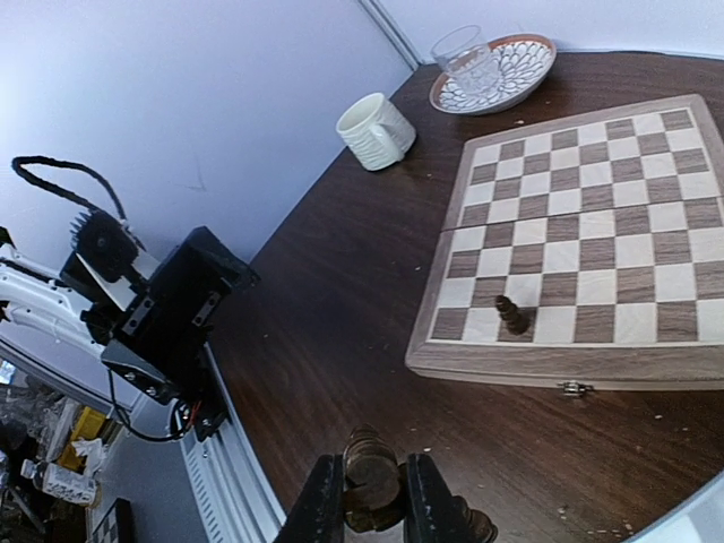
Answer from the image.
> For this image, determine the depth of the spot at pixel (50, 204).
512mm
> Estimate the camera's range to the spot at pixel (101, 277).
242mm
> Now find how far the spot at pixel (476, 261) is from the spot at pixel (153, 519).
595mm
